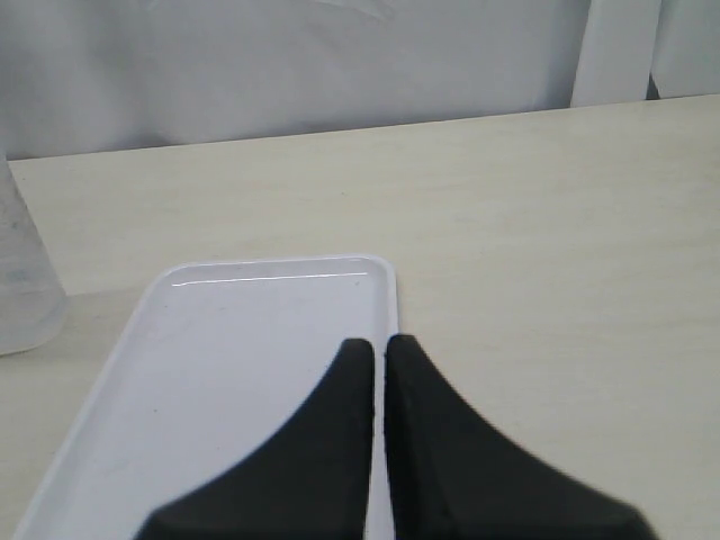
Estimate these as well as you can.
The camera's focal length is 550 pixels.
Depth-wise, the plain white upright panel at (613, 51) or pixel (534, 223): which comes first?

pixel (534, 223)

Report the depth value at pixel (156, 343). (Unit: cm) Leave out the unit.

40.3

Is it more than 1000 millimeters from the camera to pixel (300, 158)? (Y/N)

N

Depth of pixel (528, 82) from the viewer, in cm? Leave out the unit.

69.2

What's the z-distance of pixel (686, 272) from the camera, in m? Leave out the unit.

0.421

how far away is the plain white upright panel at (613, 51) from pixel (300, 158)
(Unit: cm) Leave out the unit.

38.9

